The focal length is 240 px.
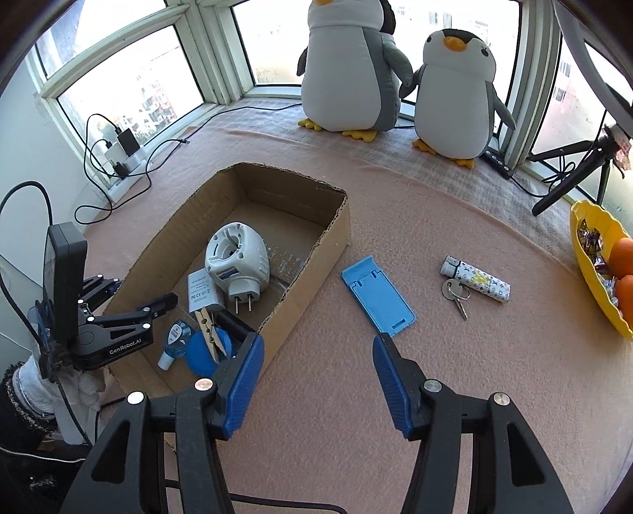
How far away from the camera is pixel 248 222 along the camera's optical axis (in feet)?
0.930

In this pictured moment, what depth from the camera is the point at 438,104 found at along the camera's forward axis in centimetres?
24.5

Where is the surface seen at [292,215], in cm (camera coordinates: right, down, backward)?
(-3.0, -6.9, -27.9)

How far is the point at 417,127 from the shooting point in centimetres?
30.2

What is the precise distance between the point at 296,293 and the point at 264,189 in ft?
0.522

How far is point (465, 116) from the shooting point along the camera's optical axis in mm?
232

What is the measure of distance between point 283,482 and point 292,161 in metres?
0.398

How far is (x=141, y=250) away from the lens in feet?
1.011

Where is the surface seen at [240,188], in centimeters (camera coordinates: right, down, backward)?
(-9.9, -11.1, -29.2)

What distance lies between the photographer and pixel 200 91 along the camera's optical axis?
50.6 cm

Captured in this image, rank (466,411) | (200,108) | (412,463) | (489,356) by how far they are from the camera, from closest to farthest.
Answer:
(466,411) → (412,463) → (489,356) → (200,108)

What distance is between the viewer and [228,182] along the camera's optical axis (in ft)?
0.898

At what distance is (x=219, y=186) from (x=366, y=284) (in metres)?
0.205

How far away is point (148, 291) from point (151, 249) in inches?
1.96

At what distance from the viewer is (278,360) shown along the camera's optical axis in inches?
8.18

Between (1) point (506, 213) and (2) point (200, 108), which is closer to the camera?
(1) point (506, 213)

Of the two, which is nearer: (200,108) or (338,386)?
(338,386)
